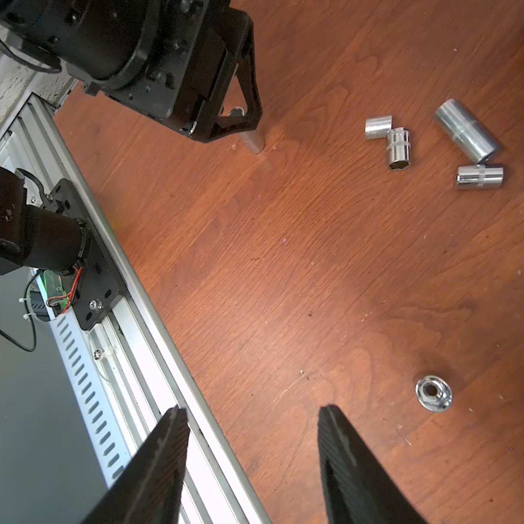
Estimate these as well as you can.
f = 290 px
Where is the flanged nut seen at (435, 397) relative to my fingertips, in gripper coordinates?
10.8 centimeters to the right; 6.3 centimeters down; 6.4 centimeters forward.
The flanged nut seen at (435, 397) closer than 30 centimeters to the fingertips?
Yes.
